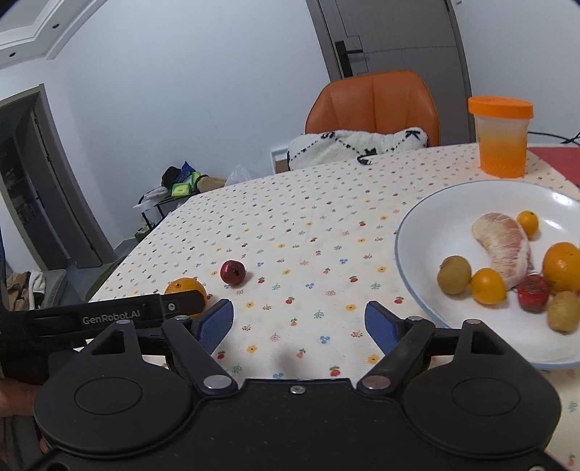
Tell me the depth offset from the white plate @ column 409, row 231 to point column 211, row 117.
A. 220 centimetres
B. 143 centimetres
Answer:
B
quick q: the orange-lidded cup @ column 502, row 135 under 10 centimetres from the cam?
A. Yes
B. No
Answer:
B
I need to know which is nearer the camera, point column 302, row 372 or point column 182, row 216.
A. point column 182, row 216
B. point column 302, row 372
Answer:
B
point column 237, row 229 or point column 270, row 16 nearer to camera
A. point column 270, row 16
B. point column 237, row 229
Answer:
B
